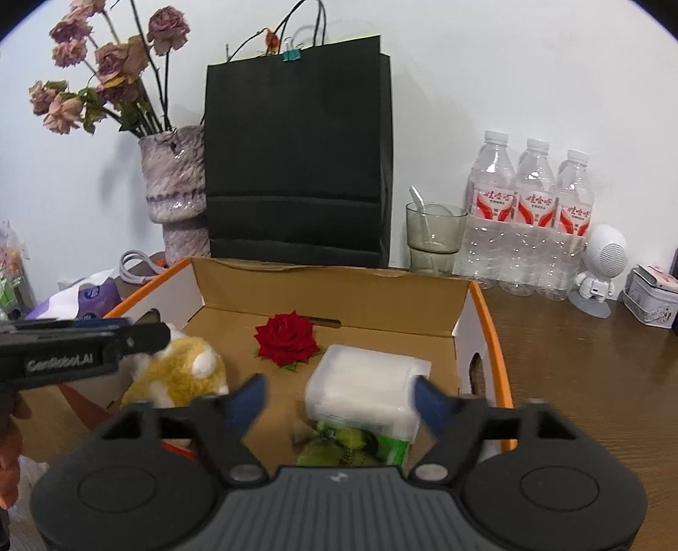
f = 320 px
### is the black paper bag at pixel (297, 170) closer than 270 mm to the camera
no

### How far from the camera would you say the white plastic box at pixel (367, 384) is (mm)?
about 220 mm

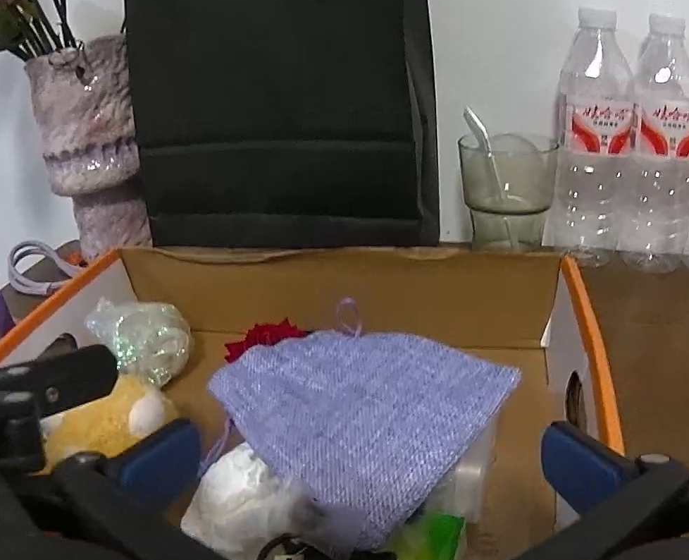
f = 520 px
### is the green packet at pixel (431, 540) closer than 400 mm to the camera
yes

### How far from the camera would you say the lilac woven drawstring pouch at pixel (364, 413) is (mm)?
about 222 mm

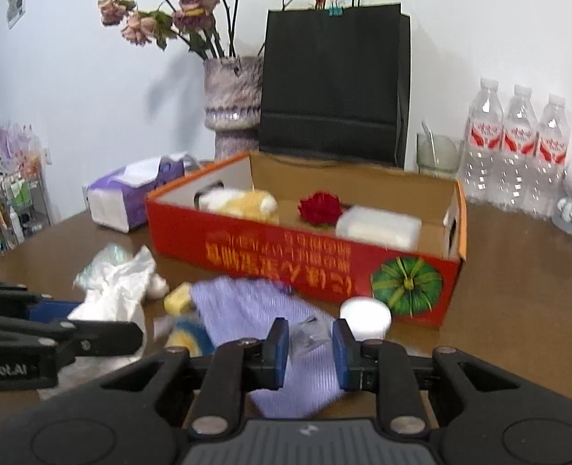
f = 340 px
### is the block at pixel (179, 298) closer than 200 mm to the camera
no

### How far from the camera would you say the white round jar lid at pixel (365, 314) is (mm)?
about 258 mm

